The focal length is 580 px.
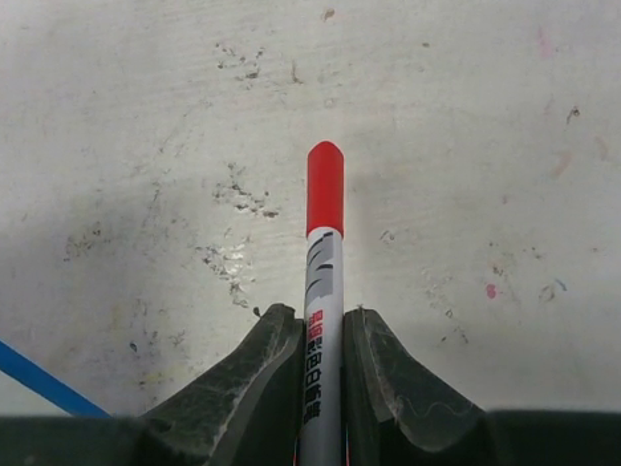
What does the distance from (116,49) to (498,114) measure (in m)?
0.17

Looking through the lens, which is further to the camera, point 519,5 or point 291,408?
point 519,5

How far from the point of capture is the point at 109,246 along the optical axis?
0.829ft

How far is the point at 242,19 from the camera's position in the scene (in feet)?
0.82

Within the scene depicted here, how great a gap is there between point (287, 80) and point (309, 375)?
0.15 metres

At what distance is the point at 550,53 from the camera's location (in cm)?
22.2

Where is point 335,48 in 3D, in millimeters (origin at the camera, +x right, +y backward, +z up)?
(10, -240, 76)

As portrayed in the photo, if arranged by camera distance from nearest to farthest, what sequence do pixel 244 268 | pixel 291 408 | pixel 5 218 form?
pixel 291 408, pixel 244 268, pixel 5 218

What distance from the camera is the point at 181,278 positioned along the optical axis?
0.801 ft

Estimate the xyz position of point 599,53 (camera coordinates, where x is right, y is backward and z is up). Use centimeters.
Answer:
(11.1, -21.8, 6.9)

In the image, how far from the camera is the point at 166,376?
0.792 feet

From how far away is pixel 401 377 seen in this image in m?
0.09

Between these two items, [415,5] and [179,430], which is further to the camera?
[415,5]

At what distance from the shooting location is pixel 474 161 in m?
0.22

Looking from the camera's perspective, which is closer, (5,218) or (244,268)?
(244,268)

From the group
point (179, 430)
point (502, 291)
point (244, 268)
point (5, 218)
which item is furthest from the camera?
point (5, 218)

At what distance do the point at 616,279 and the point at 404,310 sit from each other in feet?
0.26

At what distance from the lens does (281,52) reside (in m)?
0.24

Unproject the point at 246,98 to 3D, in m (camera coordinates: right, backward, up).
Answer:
(-0.027, -0.246, 0.057)

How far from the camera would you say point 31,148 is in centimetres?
26.6

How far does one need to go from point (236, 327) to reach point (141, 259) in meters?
0.05

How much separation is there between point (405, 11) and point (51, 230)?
179 millimetres

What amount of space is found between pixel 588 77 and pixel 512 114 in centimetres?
3.2
